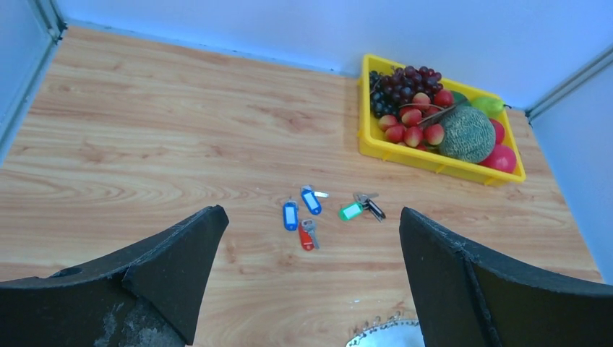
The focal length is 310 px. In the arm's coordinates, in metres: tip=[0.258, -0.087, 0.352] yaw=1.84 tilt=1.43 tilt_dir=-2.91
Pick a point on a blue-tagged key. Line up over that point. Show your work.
Blue-tagged key: at (290, 207)
Spot straight below the gripper: (241, 310)
Offset right in the picture ≈ 0.061 m
Offset up in the picture ≈ 0.164 m
Picture right, in the arm's axes = (cos(yaw), sin(yaw)) = (cos(1.84), sin(1.84)) = (-0.266, 0.964)
Picture up, in the arm's axes = (-sin(yaw), cos(yaw)) = (-0.964, -0.266)
Move = offset right × picture right + offset up × picture up = 0.061 × (-0.266, 0.964) + 0.164 × (-0.964, -0.266) = (-0.174, 0.015) m
Goal = tip + move = (0.258, -0.087) + (-0.174, 0.015) = (0.084, -0.072) m
Distance to move = √((-0.174)² + 0.015²) = 0.175 m
Already lined up (within 0.02 m)? 0.175 ≥ 0.02, so no
